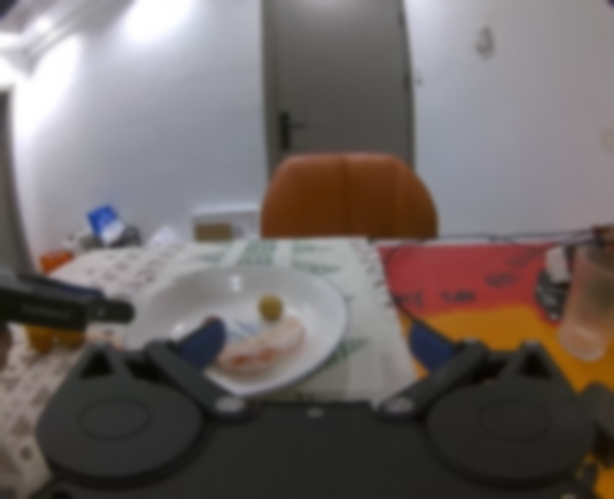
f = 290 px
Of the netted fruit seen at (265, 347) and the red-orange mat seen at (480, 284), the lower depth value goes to the netted fruit.
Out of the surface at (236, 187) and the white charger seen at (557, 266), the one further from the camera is the surface at (236, 187).
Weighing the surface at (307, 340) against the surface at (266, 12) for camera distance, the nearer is the surface at (307, 340).
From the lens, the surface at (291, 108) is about 152 centimeters away.
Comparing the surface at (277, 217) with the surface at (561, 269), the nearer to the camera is the surface at (561, 269).
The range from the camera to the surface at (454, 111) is 103 centimeters.
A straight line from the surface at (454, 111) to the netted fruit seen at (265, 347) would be 125 centimeters long.
